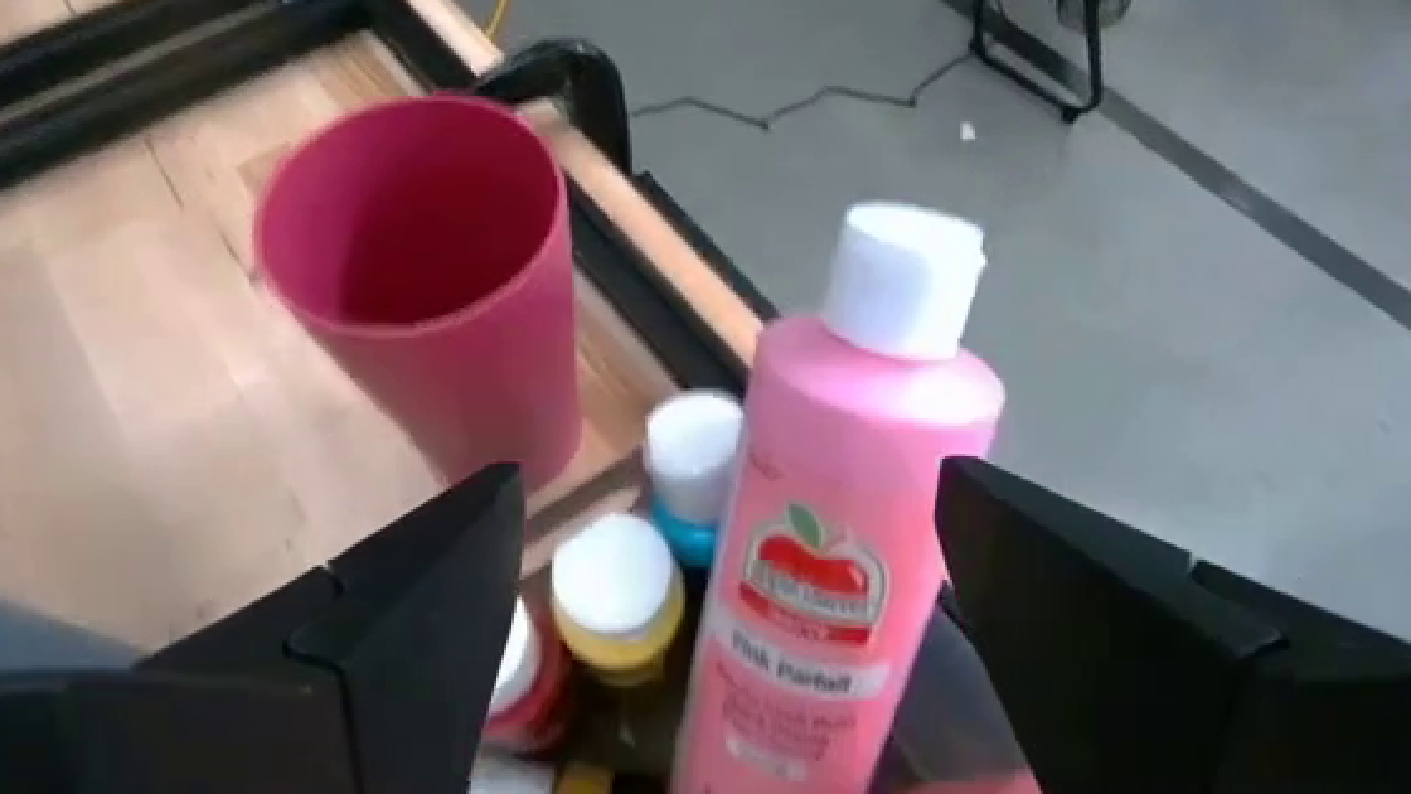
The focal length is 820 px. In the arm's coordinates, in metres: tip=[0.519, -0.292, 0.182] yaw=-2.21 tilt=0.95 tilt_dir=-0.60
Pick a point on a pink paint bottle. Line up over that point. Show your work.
Pink paint bottle: at (840, 555)
Going straight down, the gripper lands at: (736, 639)
Error right in the image ≈ 0.020 m
Error up in the image ≈ 0.009 m
Image right, in the arm's axes = (cos(yaw), sin(yaw)) = (cos(-2.21), sin(-2.21)) = (-0.597, -0.803)
Image up, in the arm's axes = (-sin(yaw), cos(yaw)) = (0.803, -0.597)
Move = error right × image right + error up × image up = 0.020 × (-0.597, -0.803) + 0.009 × (0.803, -0.597) = (-0.005, -0.021) m
New position = tip + move = (0.519, -0.292) + (-0.005, -0.021) = (0.514, -0.313) m
Distance to move = √((-0.005)² + (-0.021)²) = 0.022 m
Lined up already (within 0.02 m)? 0.022 ≥ 0.02, so no
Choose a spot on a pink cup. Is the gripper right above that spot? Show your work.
Pink cup: at (427, 286)
Going straight down, the gripper lands at: (736, 639)
Error right in the image ≈ -0.092 m
Error up in the image ≈ 0.111 m
Image right, in the arm's axes = (cos(yaw), sin(yaw)) = (cos(-2.21), sin(-2.21)) = (-0.597, -0.803)
Image up, in the arm's axes = (-sin(yaw), cos(yaw)) = (0.803, -0.597)
Move = error right × image right + error up × image up = -0.092 × (-0.597, -0.803) + 0.111 × (0.803, -0.597) = (0.144, 0.008) m
New position = tip + move = (0.519, -0.292) + (0.144, 0.008) = (0.663, -0.284) m
Distance to move = √(0.144² + 0.008²) = 0.144 m
Lined up (within 0.02 m)? 0.144 ≥ 0.02, so no
